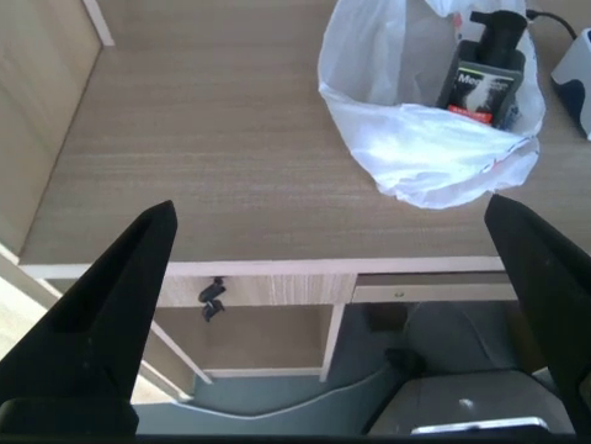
Less than 100 cm between the lens and the surface at x=538, y=59?
a) Yes b) No

a

Estimate the distance between the camera and the surface at x=293, y=290.
a) 27.2 cm b) 46.5 cm

b

Is the surface at x=80, y=341 set back farther from the camera than the surface at x=154, y=151?
a) No b) Yes

a

how far is the surface at x=293, y=290 from the surface at x=454, y=232 in real life
a) 13.0 cm b) 6.5 cm c) 18.4 cm d) 9.2 cm

c

Are the camera and the surface at x=84, y=22 less than 30 cm apart?
a) Yes b) No

b

Tell me the distance between the surface at x=84, y=22 and the surface at x=154, y=151.
a) 51.6 cm b) 20.9 cm c) 32.9 cm d) 81.0 cm

b

